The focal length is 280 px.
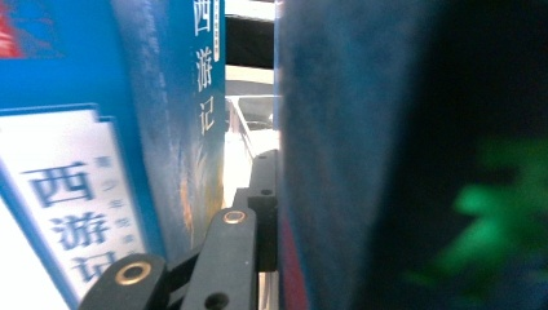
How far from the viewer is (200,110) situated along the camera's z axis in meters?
0.18

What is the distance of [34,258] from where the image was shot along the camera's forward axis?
0.209 feet

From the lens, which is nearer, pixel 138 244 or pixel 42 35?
pixel 42 35

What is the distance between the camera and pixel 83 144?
0.06 m

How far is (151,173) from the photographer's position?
0.229ft

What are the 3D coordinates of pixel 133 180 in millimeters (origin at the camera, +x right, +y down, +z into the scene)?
(-32, 6, 64)

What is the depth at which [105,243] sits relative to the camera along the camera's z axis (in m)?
0.07

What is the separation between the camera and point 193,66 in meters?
0.16

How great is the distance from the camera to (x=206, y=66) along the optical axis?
179mm

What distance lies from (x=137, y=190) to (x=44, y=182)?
0.02 meters

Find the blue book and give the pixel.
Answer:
(188,122)

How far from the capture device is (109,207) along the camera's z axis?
2.54 inches

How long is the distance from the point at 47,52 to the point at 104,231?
0.04 m

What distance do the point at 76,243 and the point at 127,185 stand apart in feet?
0.06

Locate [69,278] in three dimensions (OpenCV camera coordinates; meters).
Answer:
(-0.052, 0.031, 0.070)

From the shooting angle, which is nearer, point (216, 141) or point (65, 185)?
point (65, 185)

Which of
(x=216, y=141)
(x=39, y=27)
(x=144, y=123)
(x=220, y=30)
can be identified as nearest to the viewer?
(x=39, y=27)
